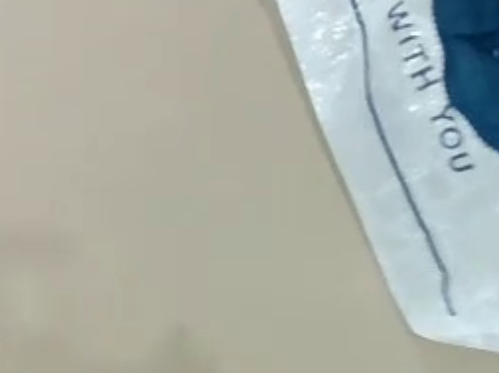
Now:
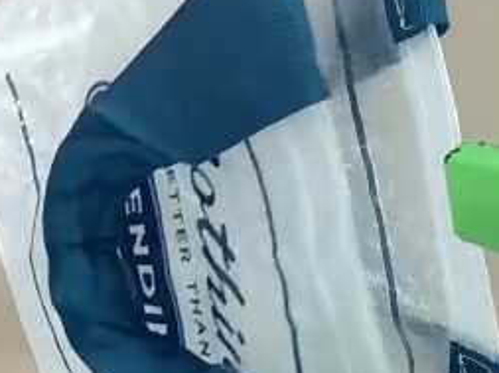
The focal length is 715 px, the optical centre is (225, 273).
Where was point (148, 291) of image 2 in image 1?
out of view
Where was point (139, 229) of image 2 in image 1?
out of view
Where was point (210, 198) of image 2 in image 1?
out of view
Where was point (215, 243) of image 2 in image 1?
out of view
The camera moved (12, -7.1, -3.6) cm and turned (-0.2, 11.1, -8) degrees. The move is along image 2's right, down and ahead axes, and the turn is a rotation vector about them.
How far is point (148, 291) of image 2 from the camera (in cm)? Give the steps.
Match in image 1: out of view, so can't triangulate
Depth by eye ≈ 30.5 cm
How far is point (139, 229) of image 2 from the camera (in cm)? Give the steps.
Match in image 1: out of view, so can't triangulate
Depth by eye ≈ 29.8 cm
